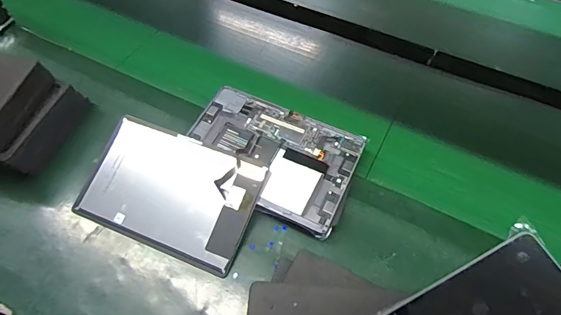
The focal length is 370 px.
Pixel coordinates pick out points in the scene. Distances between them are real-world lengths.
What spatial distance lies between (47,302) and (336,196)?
1.323ft

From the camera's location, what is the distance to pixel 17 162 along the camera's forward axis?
541mm

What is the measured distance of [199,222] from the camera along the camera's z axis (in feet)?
1.677

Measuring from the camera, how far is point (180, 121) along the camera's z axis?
61.8 centimetres

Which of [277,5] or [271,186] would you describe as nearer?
[271,186]

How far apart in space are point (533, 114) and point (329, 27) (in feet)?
1.535

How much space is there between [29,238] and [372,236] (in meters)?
0.482

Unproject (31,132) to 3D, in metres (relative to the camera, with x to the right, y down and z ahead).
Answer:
(-0.370, -0.037, 0.551)

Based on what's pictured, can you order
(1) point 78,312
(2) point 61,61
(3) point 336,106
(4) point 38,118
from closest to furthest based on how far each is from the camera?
(1) point 78,312, (4) point 38,118, (3) point 336,106, (2) point 61,61

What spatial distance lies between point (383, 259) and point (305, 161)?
0.573ft

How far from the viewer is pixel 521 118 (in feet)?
2.603

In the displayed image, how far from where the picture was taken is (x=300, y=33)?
760 millimetres

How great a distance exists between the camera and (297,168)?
1.798 ft

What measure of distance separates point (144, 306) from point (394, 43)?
63.1cm

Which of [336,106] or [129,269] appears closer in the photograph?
[129,269]

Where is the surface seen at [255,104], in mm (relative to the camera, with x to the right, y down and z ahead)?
(-40, -86, 606)

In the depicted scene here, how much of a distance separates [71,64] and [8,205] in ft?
1.128

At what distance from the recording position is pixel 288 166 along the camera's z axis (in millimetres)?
550

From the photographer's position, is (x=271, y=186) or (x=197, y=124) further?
(x=197, y=124)

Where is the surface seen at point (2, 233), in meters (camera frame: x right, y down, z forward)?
(-0.401, 0.109, 0.537)

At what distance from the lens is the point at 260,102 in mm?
608

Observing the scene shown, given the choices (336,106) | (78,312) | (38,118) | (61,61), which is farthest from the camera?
(61,61)

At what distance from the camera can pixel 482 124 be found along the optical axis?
812mm
